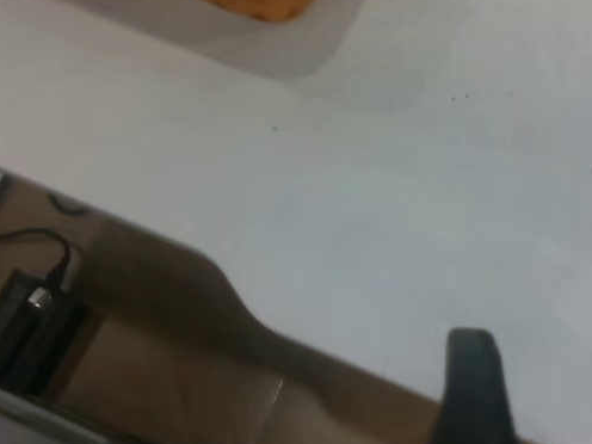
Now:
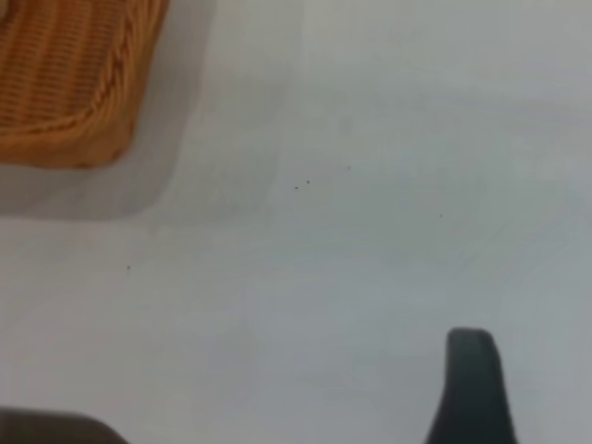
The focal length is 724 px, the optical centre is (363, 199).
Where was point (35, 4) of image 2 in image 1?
out of view
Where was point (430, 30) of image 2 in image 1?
out of view
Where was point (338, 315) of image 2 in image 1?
[458, 237]
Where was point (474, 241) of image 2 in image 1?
out of view
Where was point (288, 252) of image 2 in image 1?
[427, 160]
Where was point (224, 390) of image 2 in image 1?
[332, 272]
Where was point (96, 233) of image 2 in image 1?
[251, 86]
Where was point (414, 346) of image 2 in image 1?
[525, 291]
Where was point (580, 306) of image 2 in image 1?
out of view
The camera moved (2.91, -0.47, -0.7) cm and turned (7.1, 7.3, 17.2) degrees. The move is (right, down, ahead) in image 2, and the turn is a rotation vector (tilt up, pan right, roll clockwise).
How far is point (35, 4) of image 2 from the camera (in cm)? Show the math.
Same point in image 1: out of view, so can't triangulate
Depth by eye ≈ 49.6 cm
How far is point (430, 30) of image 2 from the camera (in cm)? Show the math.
Same point in image 1: out of view, so can't triangulate
Depth by eye ≈ 51.3 cm
